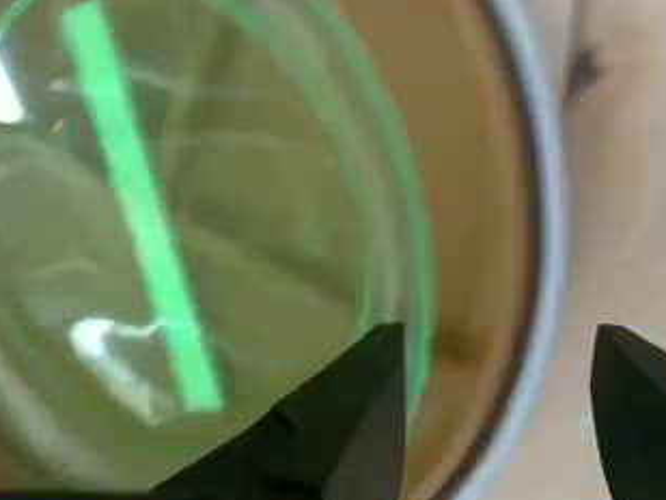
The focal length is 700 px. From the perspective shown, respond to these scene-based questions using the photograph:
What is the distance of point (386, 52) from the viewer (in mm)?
163

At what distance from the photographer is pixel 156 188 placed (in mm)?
192

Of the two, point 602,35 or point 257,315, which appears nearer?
point 602,35

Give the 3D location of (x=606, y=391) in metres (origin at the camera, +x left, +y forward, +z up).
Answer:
(-0.036, 0.088, -0.019)

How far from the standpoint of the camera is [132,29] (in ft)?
0.608

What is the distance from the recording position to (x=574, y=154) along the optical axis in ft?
0.517

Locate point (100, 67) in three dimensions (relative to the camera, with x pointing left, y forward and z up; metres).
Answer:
(0.061, 0.191, 0.048)

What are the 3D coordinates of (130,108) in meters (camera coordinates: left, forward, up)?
(0.053, 0.191, 0.037)

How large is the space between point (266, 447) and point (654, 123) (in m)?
0.123

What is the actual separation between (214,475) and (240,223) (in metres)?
0.127

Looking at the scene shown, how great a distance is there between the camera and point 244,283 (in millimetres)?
189

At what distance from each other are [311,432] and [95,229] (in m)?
0.147

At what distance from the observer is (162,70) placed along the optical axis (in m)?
0.185

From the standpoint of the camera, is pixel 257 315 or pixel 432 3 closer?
pixel 432 3

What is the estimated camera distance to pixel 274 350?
18.8 centimetres

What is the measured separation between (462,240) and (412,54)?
0.149 feet

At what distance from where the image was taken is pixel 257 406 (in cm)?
19.1

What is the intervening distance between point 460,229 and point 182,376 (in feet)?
0.290

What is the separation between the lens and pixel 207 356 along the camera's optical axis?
0.195 metres

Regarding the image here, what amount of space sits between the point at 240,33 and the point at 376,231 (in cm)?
5.9
